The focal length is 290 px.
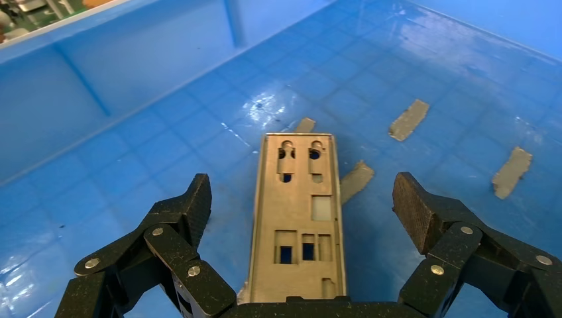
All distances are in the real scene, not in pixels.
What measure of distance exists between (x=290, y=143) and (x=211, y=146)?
0.204 feet

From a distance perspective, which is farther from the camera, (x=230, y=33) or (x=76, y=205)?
(x=230, y=33)

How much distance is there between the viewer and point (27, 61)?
0.170 metres

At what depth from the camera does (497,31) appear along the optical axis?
10.73 inches

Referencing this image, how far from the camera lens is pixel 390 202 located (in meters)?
0.179

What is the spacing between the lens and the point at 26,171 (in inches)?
7.98

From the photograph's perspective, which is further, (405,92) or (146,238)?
(405,92)

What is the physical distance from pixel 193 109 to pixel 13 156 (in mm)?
123

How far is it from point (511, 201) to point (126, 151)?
26.1 centimetres

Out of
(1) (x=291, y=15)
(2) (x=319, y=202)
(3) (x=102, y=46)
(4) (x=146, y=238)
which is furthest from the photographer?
(1) (x=291, y=15)

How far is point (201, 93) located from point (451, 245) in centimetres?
21.4

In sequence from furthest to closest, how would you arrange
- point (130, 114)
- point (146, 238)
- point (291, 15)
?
point (291, 15), point (130, 114), point (146, 238)

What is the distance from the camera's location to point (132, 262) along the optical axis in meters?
0.097

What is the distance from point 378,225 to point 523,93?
0.580 ft

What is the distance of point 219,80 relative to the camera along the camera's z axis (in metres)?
0.254

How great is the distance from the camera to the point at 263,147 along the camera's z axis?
0.185m

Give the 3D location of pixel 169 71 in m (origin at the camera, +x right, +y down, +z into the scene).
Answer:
(-0.092, -0.074, 0.236)

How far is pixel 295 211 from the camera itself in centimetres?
15.8

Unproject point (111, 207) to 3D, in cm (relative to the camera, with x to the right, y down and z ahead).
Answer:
(-11.0, 2.9, 18.5)

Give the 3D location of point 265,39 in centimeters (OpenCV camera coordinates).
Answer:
(-1.6, -12.3, 28.6)

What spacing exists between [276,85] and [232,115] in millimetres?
48

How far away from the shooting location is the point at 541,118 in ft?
0.703
